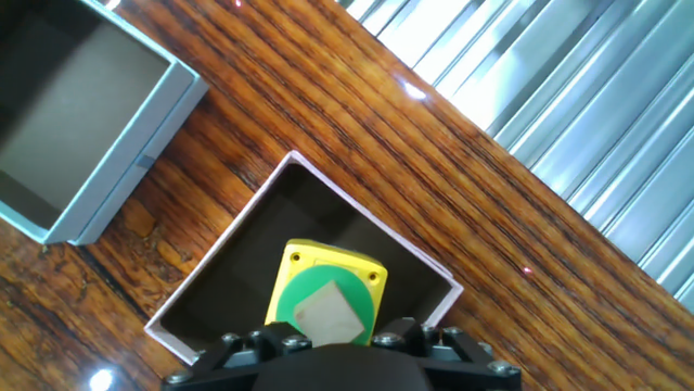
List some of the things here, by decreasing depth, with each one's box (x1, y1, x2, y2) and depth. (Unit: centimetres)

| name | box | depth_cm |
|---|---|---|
| white open box | [0, 0, 207, 244] | 37.9 |
| white open box | [145, 151, 463, 364] | 37.6 |

